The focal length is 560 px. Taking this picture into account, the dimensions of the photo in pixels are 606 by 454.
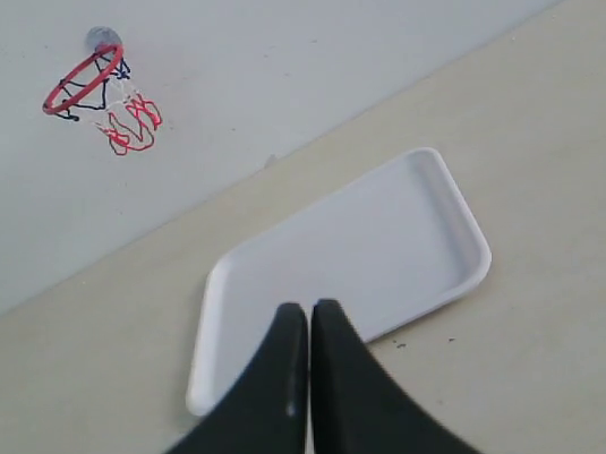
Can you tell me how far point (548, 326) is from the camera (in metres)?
0.33

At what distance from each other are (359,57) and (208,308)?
321 mm

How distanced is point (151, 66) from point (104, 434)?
1.278 feet

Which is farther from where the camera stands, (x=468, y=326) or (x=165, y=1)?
(x=165, y=1)

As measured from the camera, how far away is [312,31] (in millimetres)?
606

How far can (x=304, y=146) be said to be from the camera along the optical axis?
693 millimetres

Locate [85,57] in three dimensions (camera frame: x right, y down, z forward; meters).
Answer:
(-0.249, -0.195, 0.635)

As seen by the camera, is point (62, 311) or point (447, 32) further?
point (62, 311)

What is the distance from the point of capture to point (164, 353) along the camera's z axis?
54.0 cm

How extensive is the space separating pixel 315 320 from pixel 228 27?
560 mm

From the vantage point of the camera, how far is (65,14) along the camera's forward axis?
60.7 cm

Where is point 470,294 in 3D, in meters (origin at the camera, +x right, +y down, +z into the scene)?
(0.112, 0.045, 0.377)

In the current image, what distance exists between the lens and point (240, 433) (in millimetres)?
72

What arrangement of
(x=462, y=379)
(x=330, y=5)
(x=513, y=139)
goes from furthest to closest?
(x=330, y=5)
(x=513, y=139)
(x=462, y=379)

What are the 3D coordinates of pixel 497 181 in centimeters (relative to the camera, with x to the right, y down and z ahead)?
(15.6, -3.6, 44.6)

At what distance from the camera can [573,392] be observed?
0.961 feet

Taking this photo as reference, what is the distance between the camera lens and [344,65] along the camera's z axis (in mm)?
628

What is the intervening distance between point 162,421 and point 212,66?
1.252ft

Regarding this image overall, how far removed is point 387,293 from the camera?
422 mm

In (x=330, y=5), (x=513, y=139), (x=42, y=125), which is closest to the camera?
(x=513, y=139)

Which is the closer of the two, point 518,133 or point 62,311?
point 518,133

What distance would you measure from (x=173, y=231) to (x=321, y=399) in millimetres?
686

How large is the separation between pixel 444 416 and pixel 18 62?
1.958ft
